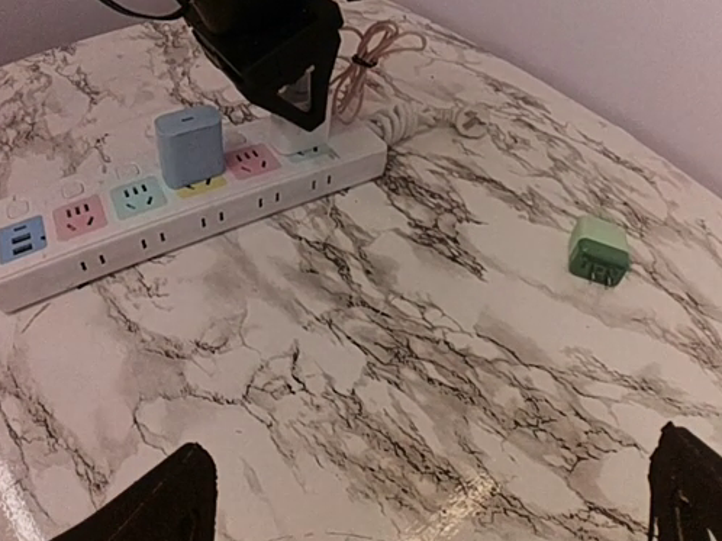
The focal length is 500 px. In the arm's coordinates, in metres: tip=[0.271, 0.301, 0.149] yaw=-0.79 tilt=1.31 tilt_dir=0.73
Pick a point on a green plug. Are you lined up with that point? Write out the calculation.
Green plug: pixel (600, 258)
Spot straight below the gripper: below the image
Offset right in the image: about 0.150 m
Offset up in the image: about 0.202 m
Image right, in the arm's axes = (cos(yaw), sin(yaw)) = (cos(-0.79), sin(-0.79)) = (0.704, -0.710)
Image up, in the arm's axes = (-sin(yaw), cos(yaw)) = (0.710, 0.704)
Move = offset right * image right + offset up * image up = 0.150 * (0.704, -0.710) + 0.202 * (0.710, 0.704) = (0.249, 0.036) m
New position = tip + move = (0.271, 0.301) + (0.249, 0.036) = (0.520, 0.337) m
Length of the move = sqrt(0.249^2 + 0.036^2) = 0.252 m
Lined up (within 0.02 m)? 0.252 >= 0.02, so no
